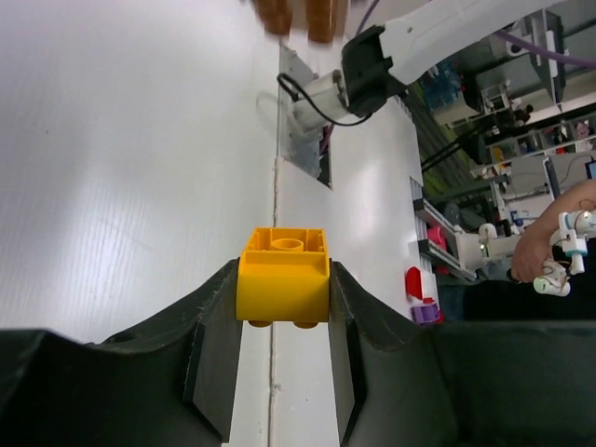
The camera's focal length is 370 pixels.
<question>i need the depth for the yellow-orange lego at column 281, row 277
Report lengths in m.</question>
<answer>0.12 meters.</answer>
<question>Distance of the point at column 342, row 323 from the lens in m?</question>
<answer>0.09 meters.</answer>
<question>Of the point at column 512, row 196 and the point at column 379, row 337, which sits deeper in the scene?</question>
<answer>The point at column 512, row 196.</answer>
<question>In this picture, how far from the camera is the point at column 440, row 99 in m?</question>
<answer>4.29 meters.</answer>
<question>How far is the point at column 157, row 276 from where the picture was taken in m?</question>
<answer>0.31 meters.</answer>
